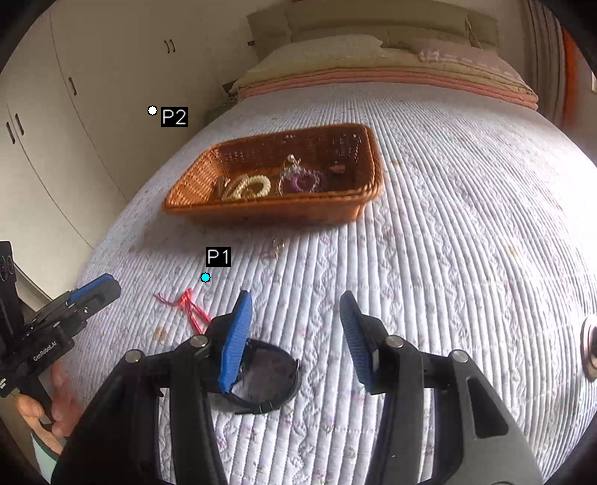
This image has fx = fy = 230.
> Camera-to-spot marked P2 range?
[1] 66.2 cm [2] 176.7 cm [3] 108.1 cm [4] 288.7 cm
[3]
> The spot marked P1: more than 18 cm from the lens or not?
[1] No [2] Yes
[2]
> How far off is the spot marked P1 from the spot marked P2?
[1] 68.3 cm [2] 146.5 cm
[2]
